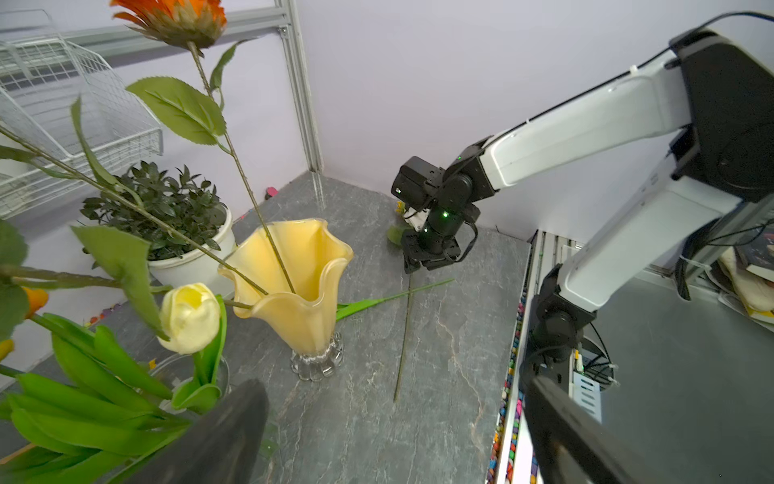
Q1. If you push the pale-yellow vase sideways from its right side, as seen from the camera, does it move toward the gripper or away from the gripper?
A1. away from the gripper

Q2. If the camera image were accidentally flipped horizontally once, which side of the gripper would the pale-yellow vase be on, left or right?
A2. right

